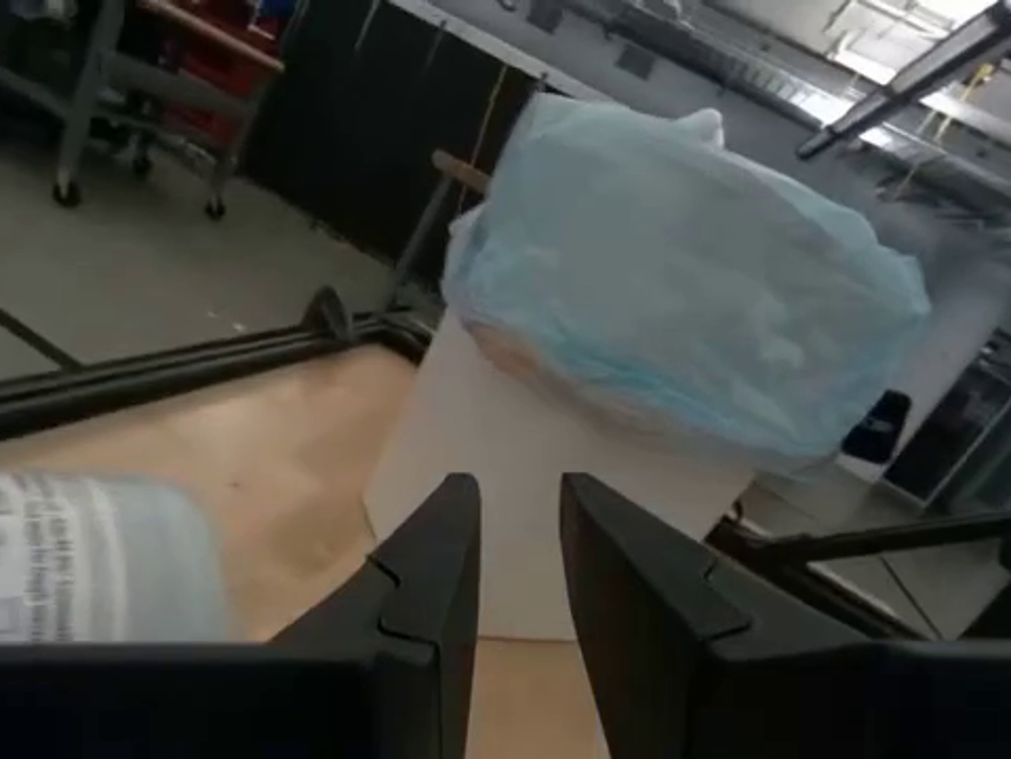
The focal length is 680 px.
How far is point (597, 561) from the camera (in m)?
0.087
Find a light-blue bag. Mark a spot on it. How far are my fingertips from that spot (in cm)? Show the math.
Where the fingertips would meet: at (528, 504), depth: about 11.0 cm
Light-blue bag: at (698, 292), depth: about 32.4 cm
Ahead = object depth - fingertip depth = 32.4 - 11.0 = 21.4 cm
Right of the fingertips: about 10.0 cm
Down from the fingertips: about -6.3 cm
Distance = sqrt(ahead^2 + right^2 + down^2) = sqrt(21.4^2 + 10.0^2 + (-6.3)^2) = 24.4 cm
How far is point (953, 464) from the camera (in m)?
4.909
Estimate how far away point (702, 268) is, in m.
0.322
